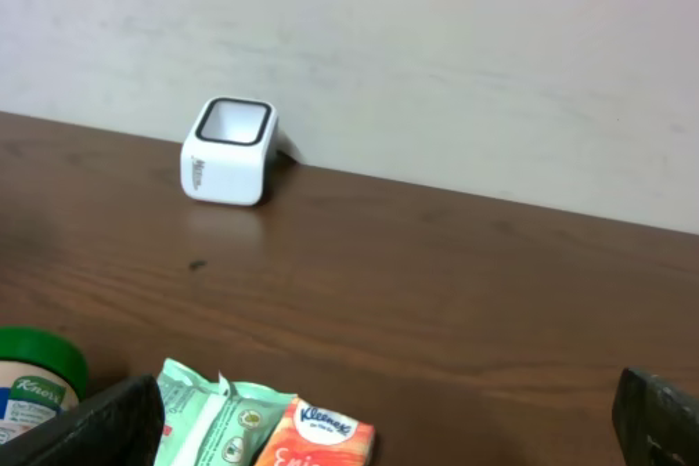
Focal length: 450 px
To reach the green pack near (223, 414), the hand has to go left.
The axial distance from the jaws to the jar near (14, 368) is 93mm.
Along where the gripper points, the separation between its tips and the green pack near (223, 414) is 108mm.
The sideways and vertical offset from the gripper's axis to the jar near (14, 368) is 172mm left and 67mm down.
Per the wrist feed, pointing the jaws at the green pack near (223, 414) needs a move down.
